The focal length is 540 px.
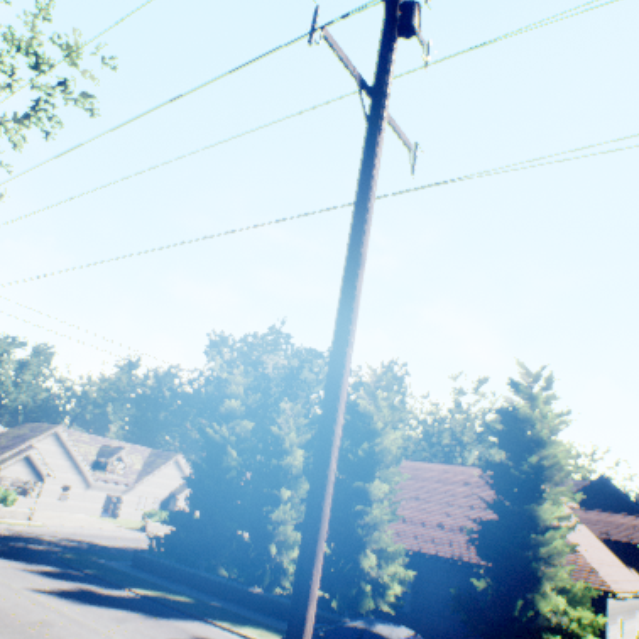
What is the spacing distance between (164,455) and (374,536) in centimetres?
4492

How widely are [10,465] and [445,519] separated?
38.4m

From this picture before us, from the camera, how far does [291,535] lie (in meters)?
24.1

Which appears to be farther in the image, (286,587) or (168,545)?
(168,545)

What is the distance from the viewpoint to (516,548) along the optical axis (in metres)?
17.6

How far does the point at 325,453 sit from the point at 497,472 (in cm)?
1581

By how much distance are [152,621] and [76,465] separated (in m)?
38.4

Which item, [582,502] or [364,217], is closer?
[364,217]

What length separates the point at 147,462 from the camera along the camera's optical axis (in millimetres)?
60247

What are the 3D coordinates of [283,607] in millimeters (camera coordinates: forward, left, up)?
(20859, 1459, -11392)

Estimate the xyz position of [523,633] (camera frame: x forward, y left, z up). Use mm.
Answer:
(17128, -6416, -9976)

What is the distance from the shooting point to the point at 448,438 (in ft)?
154

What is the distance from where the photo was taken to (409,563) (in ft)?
74.9

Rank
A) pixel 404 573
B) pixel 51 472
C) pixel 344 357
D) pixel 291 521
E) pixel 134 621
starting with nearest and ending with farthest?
pixel 344 357 → pixel 134 621 → pixel 404 573 → pixel 291 521 → pixel 51 472

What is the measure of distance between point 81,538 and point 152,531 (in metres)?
12.7

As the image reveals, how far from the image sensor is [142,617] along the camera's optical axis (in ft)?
57.2

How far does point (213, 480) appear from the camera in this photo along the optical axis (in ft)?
87.5

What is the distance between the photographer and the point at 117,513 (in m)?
53.2

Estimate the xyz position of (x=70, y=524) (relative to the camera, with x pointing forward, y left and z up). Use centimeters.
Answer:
(4031, 1927, -1593)

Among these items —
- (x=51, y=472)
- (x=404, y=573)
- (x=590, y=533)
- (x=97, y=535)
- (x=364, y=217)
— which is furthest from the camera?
(x=51, y=472)

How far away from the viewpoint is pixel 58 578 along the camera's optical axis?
821 inches

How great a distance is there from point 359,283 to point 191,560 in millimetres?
25165

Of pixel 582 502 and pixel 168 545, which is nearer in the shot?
pixel 168 545
